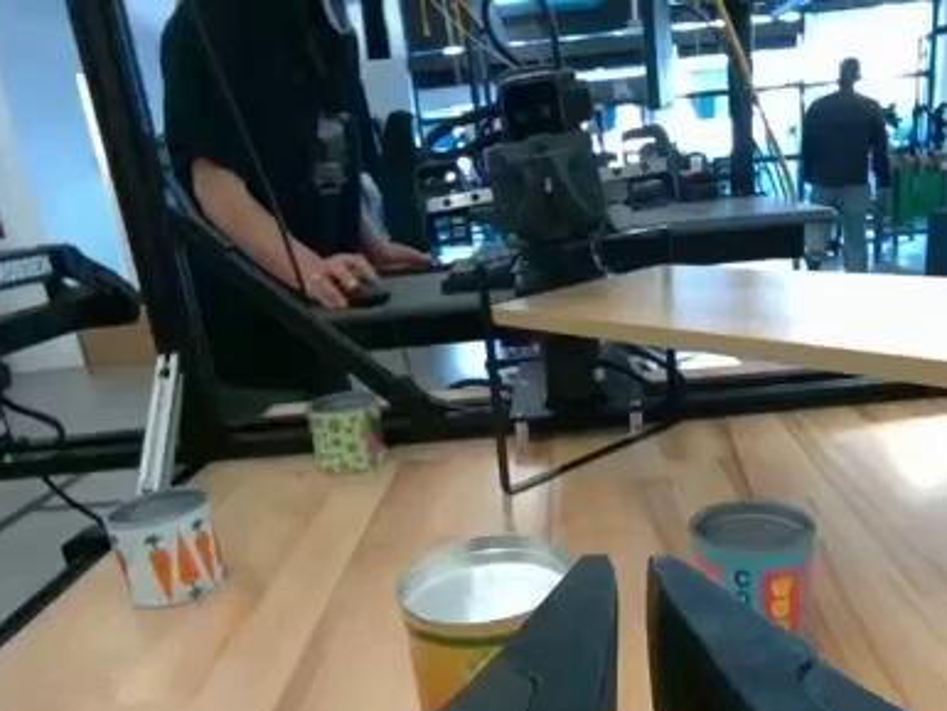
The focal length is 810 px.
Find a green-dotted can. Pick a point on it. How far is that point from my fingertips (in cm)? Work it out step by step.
Where the fingertips would meet: pixel (638, 585), depth ~ 10.9 cm
Green-dotted can: pixel (348, 414), depth ~ 69.5 cm
Forward = object depth - fingertip depth = 69.5 - 10.9 = 58.6 cm
Right of the fingertips ~ -19.3 cm
Down from the fingertips ~ -4.7 cm
Distance = sqrt(forward**2 + right**2 + down**2) = sqrt(58.6**2 + (-19.3)**2 + (-4.7)**2) = 61.9 cm
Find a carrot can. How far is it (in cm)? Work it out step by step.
Position in the image: (161, 525)
Opposite edges: (153, 493), (180, 600)
Apparent span = sqrt((180 - 153)**2 + (600 - 493)**2) = 110 px
True span ~ 7.4 cm
Distance = focal length * true span / apparent span = 810 * 7.4 / 110 = 54.5 cm
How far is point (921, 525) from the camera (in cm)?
51.3
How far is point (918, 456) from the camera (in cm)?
62.2
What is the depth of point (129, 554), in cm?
49.3
